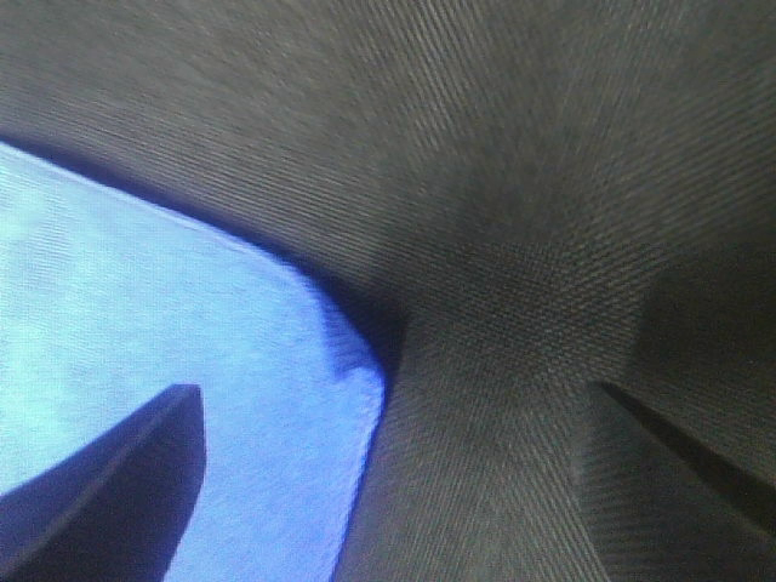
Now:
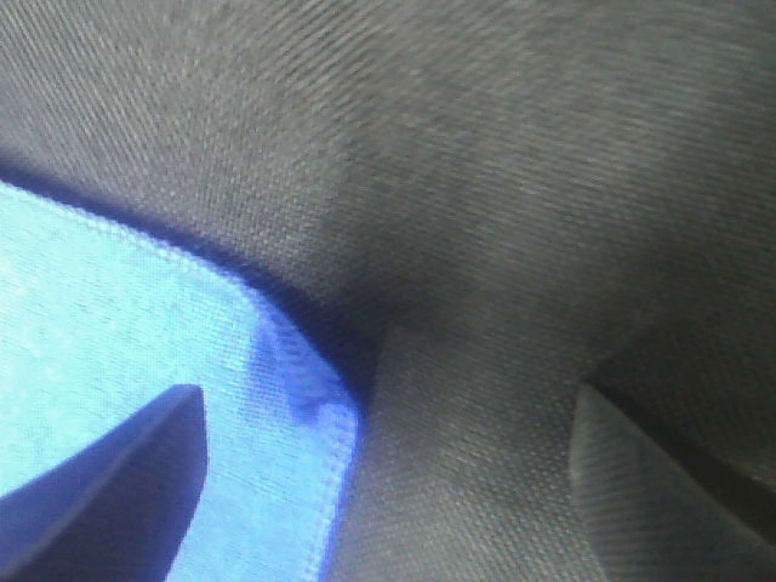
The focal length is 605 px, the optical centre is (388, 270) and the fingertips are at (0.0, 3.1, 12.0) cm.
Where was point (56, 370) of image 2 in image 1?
[138, 343]
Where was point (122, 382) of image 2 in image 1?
[190, 354]
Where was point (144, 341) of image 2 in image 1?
[210, 320]
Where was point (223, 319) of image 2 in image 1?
[277, 301]
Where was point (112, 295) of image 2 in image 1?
[189, 281]
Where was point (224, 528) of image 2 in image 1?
[268, 483]
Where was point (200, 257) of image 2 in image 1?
[262, 250]
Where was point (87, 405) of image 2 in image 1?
[159, 373]
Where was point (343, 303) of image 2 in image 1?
[377, 290]
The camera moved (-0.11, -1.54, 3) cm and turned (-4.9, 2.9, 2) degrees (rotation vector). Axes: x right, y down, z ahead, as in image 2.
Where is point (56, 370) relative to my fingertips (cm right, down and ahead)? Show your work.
Match in image 1: (138, 343)
Lens distortion: small
Without the rotation = (138, 343) rotated by (4.9, -2.9, -2) degrees = (105, 301)
Shift in y = 301 − 370 = -69 px
Pixels from centre = 301 − 270 = 31 px
Depth = (focal length × move down − pixels from centre × move ahead) / shift = (605 × (-1.54) − 31 × 3) / (-69) = (-931.7 − 93) / (-69) = -1024.7 / (-69) = 14.9 cm
Right of the camera = (x − centre x) × depth / focal length = (56 − 388) × 14.9 / 605 = -8.2 cm
Down from the camera = (y − centre y) × depth / focal length = (370 − 270) × 14.9 / 605 = 2.5 cm
From the fingertips = (right, down, depth) − fingertips = (-8.2, 2.5, 14.9) − (0.0, 3.1, 12.0) = (-8.2, -0.6, 2.9) cm
Between the fingers? no
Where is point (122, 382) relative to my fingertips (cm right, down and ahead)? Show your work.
Match in image 1: (190, 354)
Lens distortion: small
Without the rotation = (190, 354) rotated by (4.9, -2.9, -2) degrees = (160, 310)
Shift in y = 310 − 382 = -72 px
Pixels from centre = 310 − 270 = 40 px
Depth = (focal length × move down − pixels from centre × move ahead) / shift = (605 × (-1.54) − 40 × 3) / (-72) = (-931.7 − 120) / (-72) = -1051.7 / (-72) = 14.6 cm
Right of the camera = (x − centre x) × depth / focal length = (122 − 388) × 14.6 / 605 = -6.4 cm
Down from the camera = (y − centre y) × depth / focal length = (382 − 270) × 14.6 / 605 = 2.7 cm
From the fingertips = (right, down, depth) − fingertips = (-6.4, 2.7, 14.6) − (0.0, 3.1, 12.0) = (-6.4, -0.4, 2.6) cm
Between the fingers? no
